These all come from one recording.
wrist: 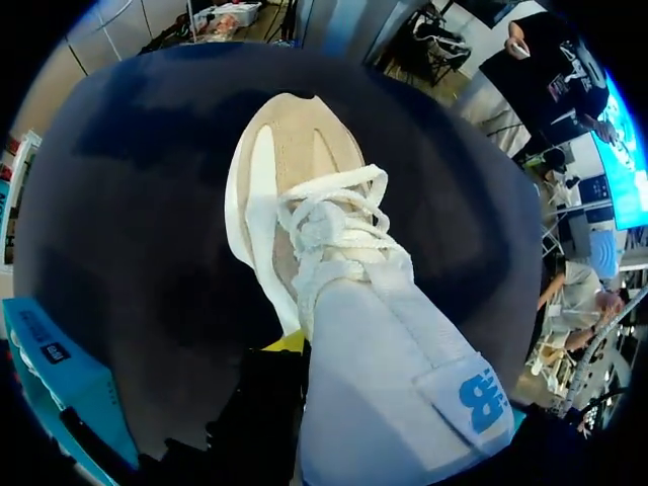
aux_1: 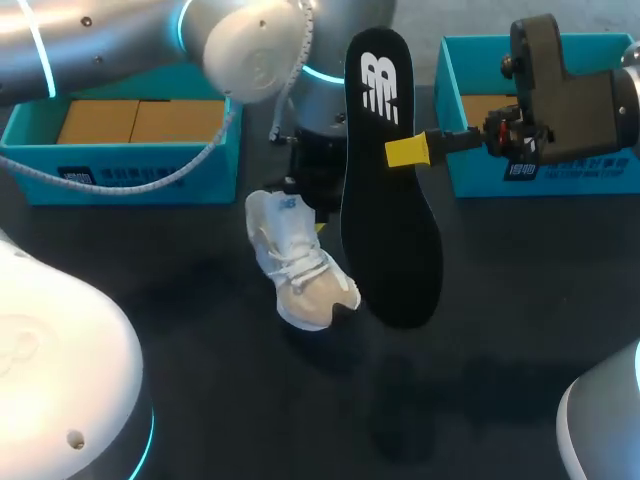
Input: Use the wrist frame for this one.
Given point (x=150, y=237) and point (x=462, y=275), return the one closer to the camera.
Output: point (x=150, y=237)
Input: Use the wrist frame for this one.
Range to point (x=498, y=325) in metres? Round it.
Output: 0.32
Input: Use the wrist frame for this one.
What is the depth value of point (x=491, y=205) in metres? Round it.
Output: 0.34
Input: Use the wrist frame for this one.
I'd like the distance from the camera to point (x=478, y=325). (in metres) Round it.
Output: 0.31
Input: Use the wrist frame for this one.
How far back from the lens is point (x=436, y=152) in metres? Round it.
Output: 0.31
